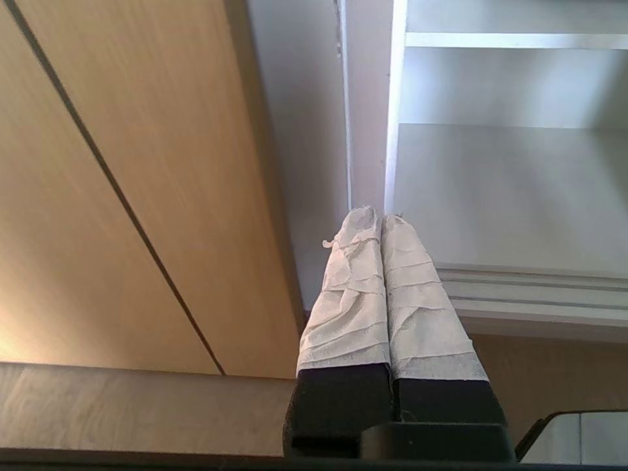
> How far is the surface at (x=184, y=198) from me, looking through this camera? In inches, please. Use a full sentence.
Relative to the camera, the surface at (x=184, y=198) sits at a depth of 26.9 inches.
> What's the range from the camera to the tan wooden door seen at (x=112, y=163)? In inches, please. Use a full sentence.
The depth of the tan wooden door seen at (x=112, y=163) is 25.4 inches.
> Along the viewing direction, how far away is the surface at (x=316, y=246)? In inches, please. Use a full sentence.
The surface at (x=316, y=246) lies at roughly 37.3 inches from the camera.
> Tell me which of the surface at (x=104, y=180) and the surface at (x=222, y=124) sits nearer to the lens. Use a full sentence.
Of the two, the surface at (x=104, y=180) and the surface at (x=222, y=124), the one nearest the camera is the surface at (x=222, y=124).
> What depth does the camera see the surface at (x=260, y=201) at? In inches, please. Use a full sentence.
Measured from the camera, the surface at (x=260, y=201) is 26.1 inches away.
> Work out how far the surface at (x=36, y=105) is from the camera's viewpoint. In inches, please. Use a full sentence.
The surface at (x=36, y=105) has a depth from the camera of 23.0 inches.
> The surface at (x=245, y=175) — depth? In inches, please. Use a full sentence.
From the lens, the surface at (x=245, y=175) is about 24.6 inches away.
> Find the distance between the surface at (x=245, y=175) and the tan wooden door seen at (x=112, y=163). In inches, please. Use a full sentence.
A string stretched from the surface at (x=245, y=175) to the tan wooden door seen at (x=112, y=163) would measure 7.9 inches.
